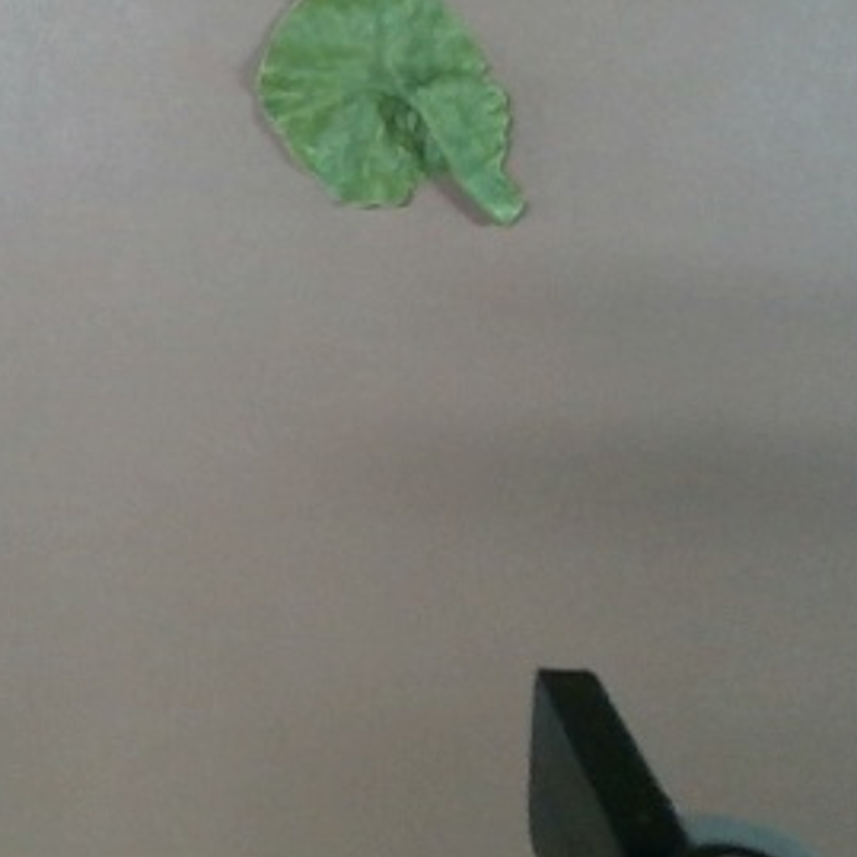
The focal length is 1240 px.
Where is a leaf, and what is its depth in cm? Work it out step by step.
Pixel: (383, 103)
Edges: (326, 179), (475, 49)
Span in the image = sqrt((475 - 326)**2 + (179 - 49)**2) = 198 px
True span ~ 9.6 cm
Distance from the camera = focal length * true span / span in the image = 1240 * 9.6 / 198 = 60.1 cm
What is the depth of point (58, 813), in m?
0.644
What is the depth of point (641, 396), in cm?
62.0
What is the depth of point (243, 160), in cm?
61.4
